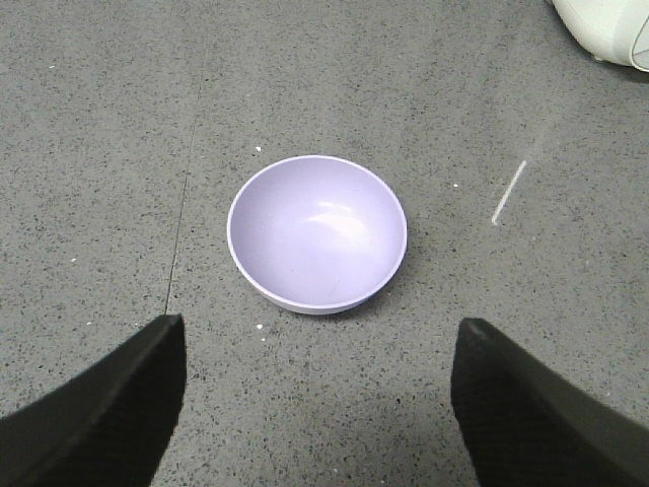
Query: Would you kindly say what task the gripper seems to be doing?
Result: Reaching for a bowl
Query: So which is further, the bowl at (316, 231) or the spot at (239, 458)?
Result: The bowl at (316, 231)
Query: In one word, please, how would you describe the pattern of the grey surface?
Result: Speckled
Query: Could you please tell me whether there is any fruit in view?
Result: No, there is no fruit in view.
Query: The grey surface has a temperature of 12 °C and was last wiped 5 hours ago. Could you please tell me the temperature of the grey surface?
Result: 12 °C
